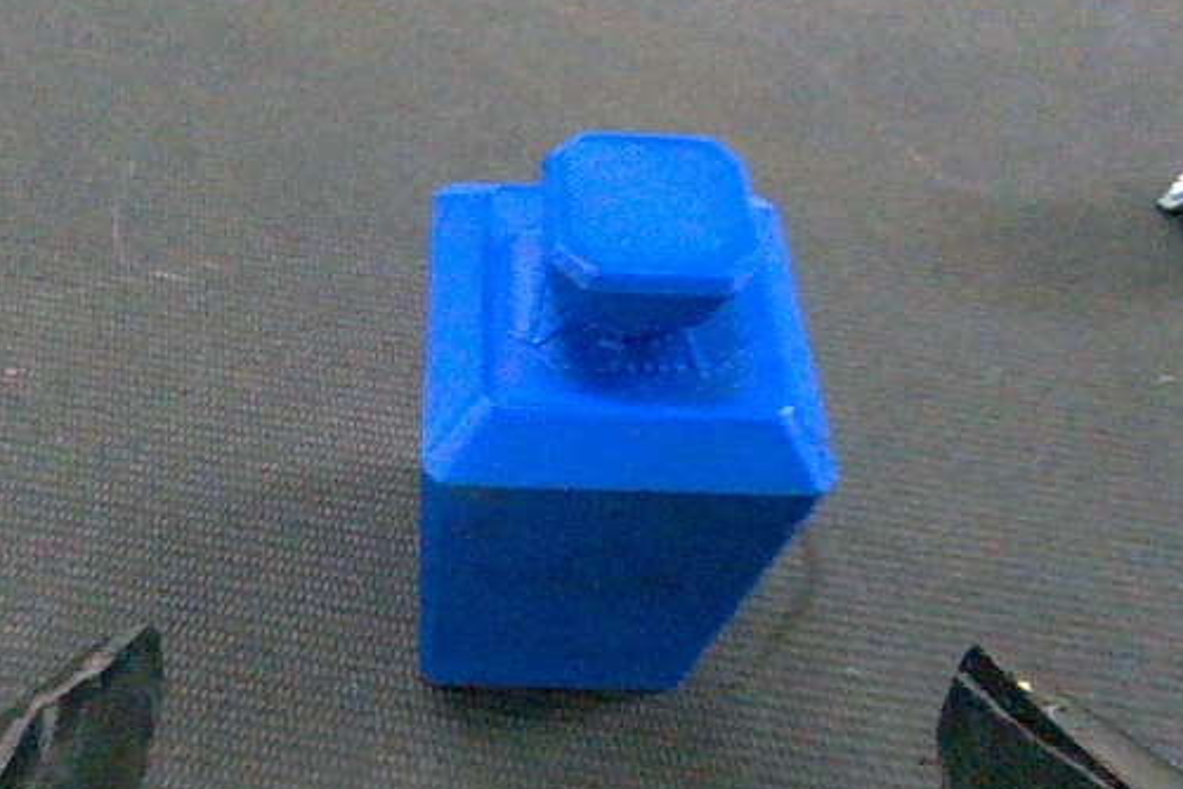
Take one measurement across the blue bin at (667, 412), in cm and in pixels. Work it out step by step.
Real span ~ 4.5 cm
Edge pixels: (423, 408), (822, 415)
Apparent span = sqrt((822 - 423)**2 + (415 - 408)**2) = 399 px
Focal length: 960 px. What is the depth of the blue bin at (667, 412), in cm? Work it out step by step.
Distance from the camera = focal length * real span / apparent span = 960 * 4.5 / 399 = 10.8 cm
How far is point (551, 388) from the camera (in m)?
0.104
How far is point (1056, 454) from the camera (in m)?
0.200
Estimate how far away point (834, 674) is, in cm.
17.1
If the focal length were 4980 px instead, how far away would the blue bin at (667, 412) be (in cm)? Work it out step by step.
Distance from the camera = focal length * real span / apparent span = 4980 * 4.5 / 399 = 56.2 cm
